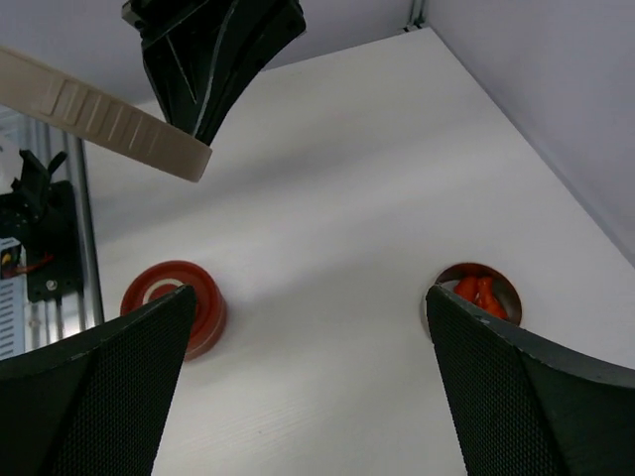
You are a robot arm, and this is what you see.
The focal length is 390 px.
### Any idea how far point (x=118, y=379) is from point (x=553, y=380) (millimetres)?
95

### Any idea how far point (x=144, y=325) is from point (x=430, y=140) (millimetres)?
624

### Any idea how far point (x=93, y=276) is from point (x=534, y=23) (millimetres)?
742

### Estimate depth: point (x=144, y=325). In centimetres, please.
10.6

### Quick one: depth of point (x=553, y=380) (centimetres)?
7.2

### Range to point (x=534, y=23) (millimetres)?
574

